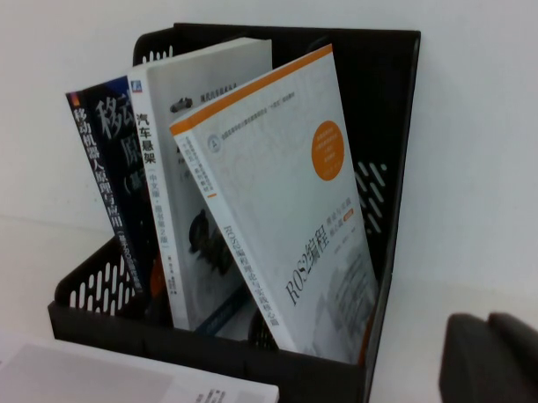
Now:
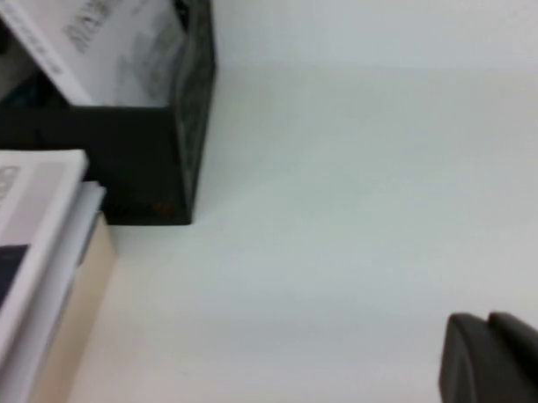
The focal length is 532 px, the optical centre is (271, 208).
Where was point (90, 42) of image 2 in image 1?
[300, 292]
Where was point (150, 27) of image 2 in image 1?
[344, 262]
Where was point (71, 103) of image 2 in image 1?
[280, 347]
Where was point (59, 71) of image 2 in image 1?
[276, 324]
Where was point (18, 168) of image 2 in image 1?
[224, 393]
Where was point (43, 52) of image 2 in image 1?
[267, 308]
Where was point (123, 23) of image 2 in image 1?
[326, 265]
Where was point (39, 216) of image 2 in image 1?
out of view
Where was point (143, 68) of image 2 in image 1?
[335, 301]
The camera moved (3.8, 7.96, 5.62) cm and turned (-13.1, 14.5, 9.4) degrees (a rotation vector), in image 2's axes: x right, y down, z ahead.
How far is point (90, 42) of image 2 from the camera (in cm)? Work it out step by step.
Same point in image 1: (300, 292)
Lens distortion: small
Without the rotation = (300, 292) rotated by (13.1, -14.5, -9.4) degrees = (168, 175)
Parallax in y = 175 - 42 = 133 px
Pixels from centre = 175 - 208 = -33 px
Depth = (focal length · move down - pixels from centre · move ahead) / parallax = (532 · 7.96 - (-33) · 5.62) / 133 = (4234.72 - (-185.46)) / 133 = 4420.18 / 133 = 33.2 cm
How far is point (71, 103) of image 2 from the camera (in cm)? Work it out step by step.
Same point in image 1: (280, 347)
Lens distortion: small
Without the rotation = (280, 347) rotated by (13.1, -14.5, -9.4) degrees = (158, 232)
Parallax in y = 232 - 103 = 129 px
Pixels from centre = 232 - 208 = 24 px
Depth = (focal length · move down - pixels from centre · move ahead) / parallax = (532 · 7.96 - 24 · 5.62) / 129 = (4234.72 - 134.88) / 129 = 4099.84 / 129 = 31.8 cm
